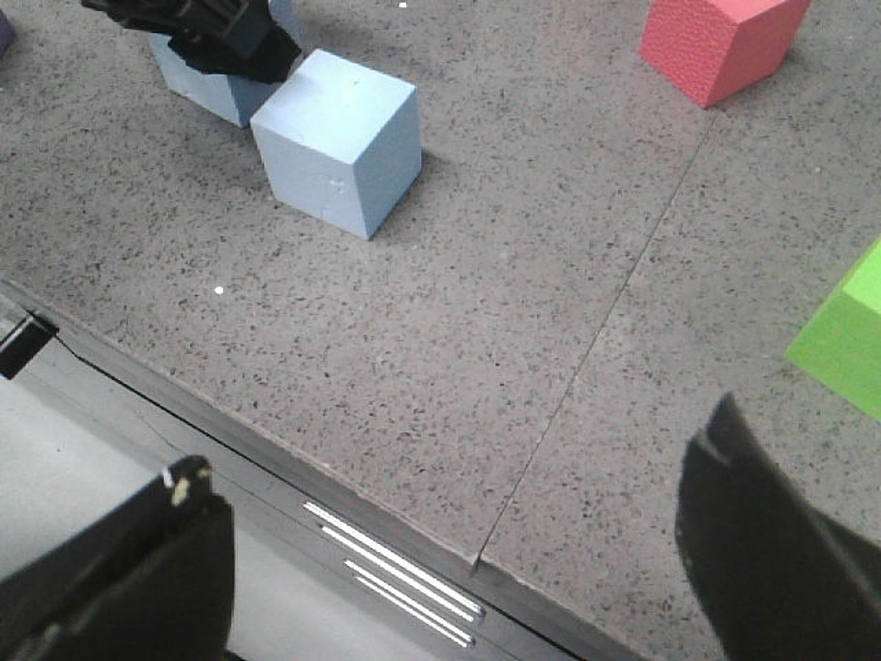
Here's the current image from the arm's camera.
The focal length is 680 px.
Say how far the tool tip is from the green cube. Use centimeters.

24.6 cm.

